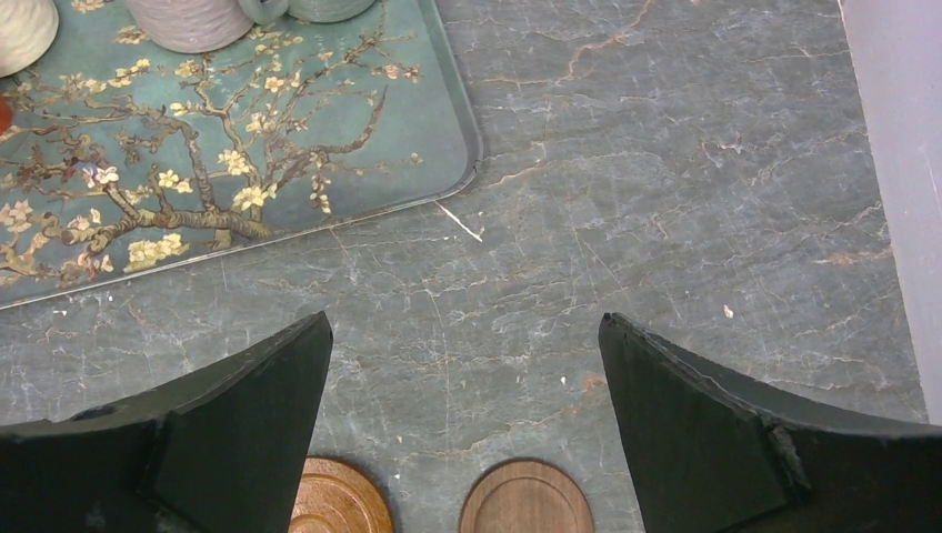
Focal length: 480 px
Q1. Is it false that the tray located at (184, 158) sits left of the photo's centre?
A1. No

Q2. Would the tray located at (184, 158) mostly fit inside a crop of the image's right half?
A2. No

